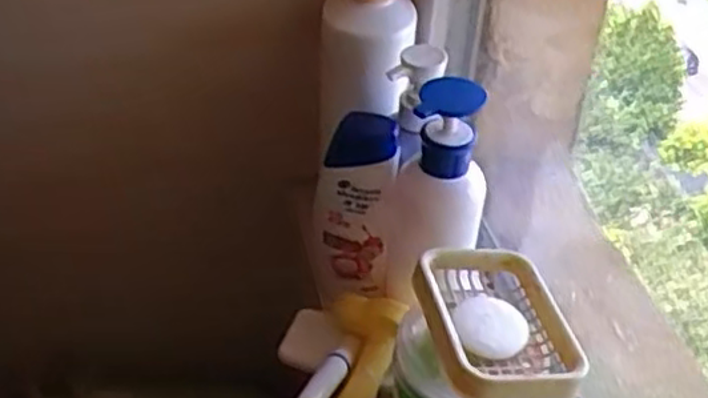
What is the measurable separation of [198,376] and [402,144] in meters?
0.390

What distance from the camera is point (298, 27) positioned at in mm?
735

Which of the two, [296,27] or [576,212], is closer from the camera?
[296,27]

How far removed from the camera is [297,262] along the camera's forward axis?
0.855 m

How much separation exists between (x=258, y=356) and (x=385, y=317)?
0.313 meters

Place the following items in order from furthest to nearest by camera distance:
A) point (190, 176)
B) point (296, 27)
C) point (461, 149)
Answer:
point (190, 176) → point (296, 27) → point (461, 149)

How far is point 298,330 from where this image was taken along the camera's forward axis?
62.6cm

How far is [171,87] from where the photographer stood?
0.743 m

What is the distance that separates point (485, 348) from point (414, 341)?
0.046 meters

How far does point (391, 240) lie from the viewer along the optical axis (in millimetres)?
632

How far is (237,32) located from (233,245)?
0.224 metres

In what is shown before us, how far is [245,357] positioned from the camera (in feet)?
2.850

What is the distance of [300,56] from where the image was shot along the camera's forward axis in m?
0.754

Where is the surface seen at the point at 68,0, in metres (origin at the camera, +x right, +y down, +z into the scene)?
(-0.225, -0.156, 0.662)

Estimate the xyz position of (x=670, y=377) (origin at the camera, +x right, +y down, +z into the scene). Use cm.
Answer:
(24.4, 13.8, 64.3)

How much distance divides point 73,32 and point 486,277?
387mm

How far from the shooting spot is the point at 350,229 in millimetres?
638

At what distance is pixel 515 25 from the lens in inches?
28.16

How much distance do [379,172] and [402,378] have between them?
0.155 m

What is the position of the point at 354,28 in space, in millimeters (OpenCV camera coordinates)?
(0, -126, 620)

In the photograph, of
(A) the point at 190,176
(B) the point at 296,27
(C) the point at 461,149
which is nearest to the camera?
(C) the point at 461,149

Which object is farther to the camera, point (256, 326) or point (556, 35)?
point (256, 326)

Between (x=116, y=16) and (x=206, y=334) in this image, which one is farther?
(x=206, y=334)
